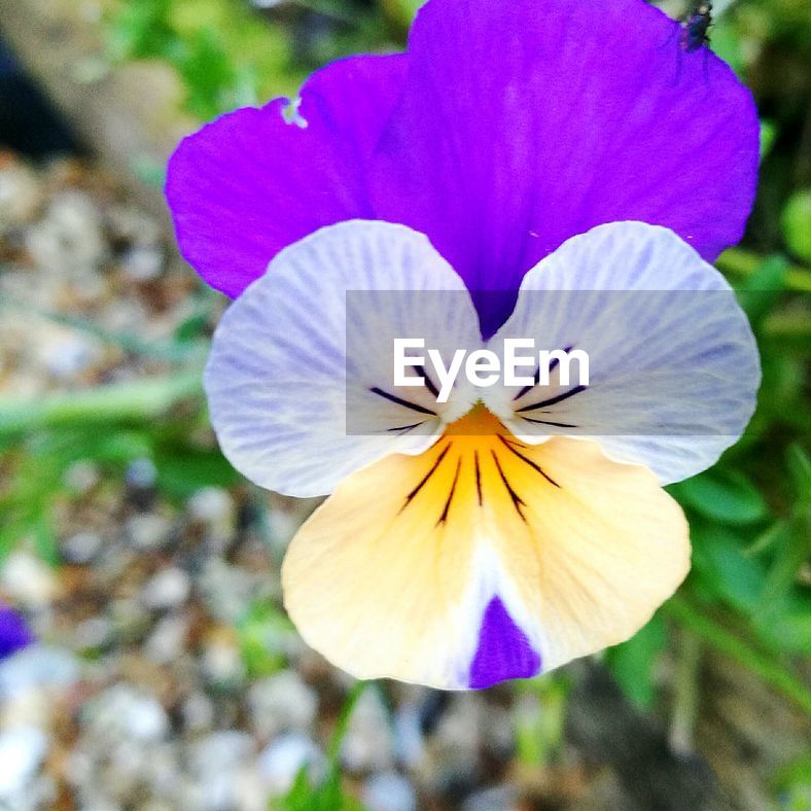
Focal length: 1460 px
width (the white petal at pixel (335,357)) = 1.7 cm.
Euclidean the pansy flower at pixel (478,254)–the white petal at pixel (335,357) = 1.2 cm.
sensor-to-yellow petal at pixel (484,559) distance = 8.9 cm.
the yellow petal at pixel (484,559) len = 2.4 cm.
the pansy flower at pixel (478,254) camera depth = 8.9 cm.
